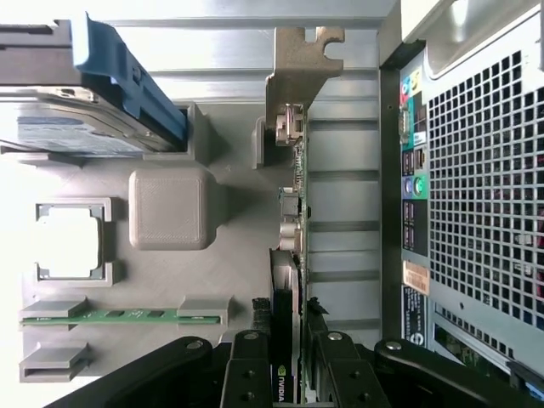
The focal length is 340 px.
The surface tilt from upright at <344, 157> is 90°.
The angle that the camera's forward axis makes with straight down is 4°.
